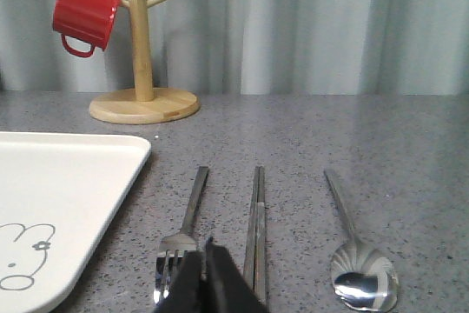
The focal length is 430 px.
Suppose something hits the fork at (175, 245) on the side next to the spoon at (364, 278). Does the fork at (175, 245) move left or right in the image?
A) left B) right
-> A)
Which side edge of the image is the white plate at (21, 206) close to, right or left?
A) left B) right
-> A)
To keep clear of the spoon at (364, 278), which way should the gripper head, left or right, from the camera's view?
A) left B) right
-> A)
